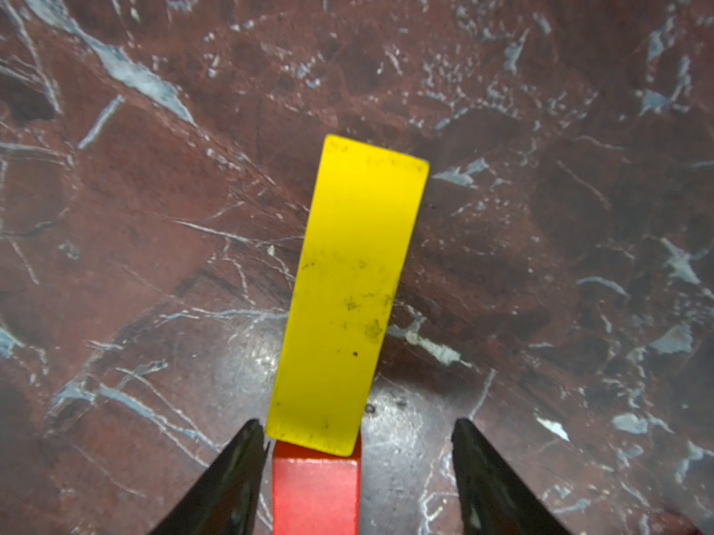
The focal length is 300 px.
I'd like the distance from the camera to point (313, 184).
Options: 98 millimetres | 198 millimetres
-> 98 millimetres
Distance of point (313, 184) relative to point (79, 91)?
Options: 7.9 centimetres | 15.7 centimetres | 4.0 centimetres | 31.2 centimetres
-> 7.9 centimetres
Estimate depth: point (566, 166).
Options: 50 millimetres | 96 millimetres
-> 96 millimetres
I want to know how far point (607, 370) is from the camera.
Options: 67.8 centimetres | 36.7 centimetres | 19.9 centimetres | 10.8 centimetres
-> 10.8 centimetres
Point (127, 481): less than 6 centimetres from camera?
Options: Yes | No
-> No
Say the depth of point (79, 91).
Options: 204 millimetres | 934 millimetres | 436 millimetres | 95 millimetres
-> 95 millimetres
